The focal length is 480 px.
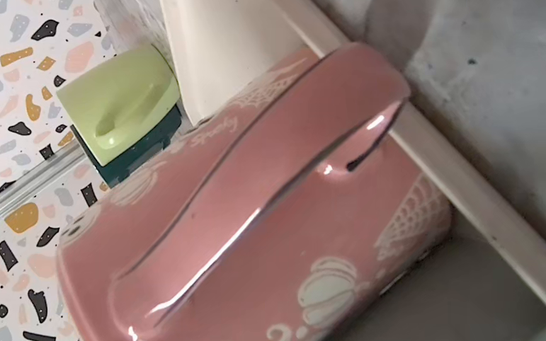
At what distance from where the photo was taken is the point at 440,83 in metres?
0.145

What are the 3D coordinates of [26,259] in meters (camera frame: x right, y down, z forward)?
(-0.467, 0.158, 0.843)

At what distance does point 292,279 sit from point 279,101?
0.058 m

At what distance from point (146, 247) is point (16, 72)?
64.8 centimetres

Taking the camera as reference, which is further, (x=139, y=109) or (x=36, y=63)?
(x=36, y=63)

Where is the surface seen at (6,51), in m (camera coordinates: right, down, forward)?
(-0.384, -0.160, 0.618)

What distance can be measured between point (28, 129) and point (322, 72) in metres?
0.795

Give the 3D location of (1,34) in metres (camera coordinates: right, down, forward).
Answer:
(-0.375, -0.176, 0.592)

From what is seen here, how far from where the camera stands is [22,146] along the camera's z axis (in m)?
0.794

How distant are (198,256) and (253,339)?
3.9 centimetres

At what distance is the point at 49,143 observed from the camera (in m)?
0.843

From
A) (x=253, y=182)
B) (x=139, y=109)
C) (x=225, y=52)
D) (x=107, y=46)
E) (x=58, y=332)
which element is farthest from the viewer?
(x=58, y=332)

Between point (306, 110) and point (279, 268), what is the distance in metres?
0.054

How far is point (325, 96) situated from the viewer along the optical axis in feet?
0.361

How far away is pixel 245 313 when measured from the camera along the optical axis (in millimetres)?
144

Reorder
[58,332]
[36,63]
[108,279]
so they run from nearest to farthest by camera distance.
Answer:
[108,279], [36,63], [58,332]

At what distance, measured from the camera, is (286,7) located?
15.8 cm

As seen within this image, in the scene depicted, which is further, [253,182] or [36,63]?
[36,63]

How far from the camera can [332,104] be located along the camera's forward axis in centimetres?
11.0

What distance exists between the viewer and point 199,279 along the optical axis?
126 mm

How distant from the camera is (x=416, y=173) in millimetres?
158

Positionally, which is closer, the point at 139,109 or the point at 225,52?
the point at 225,52

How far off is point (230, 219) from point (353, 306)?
0.230 ft
